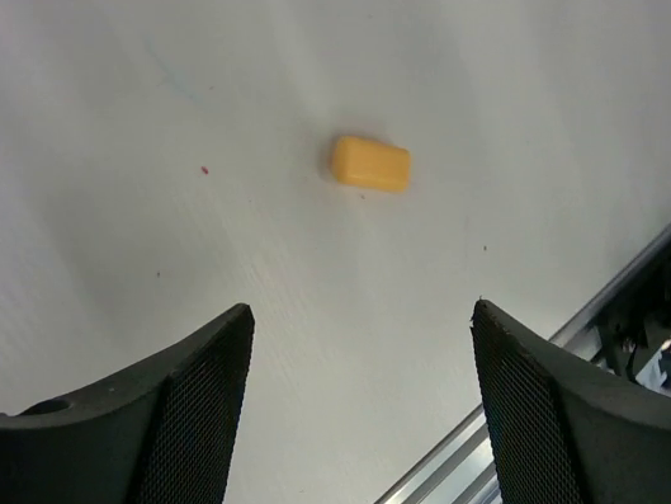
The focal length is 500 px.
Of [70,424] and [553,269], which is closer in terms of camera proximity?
[70,424]

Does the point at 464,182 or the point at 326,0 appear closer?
the point at 326,0

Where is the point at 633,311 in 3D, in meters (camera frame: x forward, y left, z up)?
(0.384, -0.240, -0.048)

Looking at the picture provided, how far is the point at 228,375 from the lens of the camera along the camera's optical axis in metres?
0.12

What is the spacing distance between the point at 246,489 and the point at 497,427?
0.17 meters

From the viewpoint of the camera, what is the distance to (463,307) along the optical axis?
1.007 ft

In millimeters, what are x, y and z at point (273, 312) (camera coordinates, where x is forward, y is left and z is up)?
(243, 30, -29)

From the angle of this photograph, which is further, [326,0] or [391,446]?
[391,446]

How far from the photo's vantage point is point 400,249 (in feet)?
0.91

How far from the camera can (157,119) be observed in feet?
0.69

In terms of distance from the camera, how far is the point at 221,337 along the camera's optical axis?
0.389ft

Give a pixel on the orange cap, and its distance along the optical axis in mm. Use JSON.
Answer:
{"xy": [372, 163], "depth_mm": 244}

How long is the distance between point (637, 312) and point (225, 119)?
35.3 cm

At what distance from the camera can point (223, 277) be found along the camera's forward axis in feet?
0.75

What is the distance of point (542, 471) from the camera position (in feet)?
0.29

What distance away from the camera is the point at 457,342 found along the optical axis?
306 millimetres

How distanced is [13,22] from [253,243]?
0.399ft

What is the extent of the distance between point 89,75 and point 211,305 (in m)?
0.10
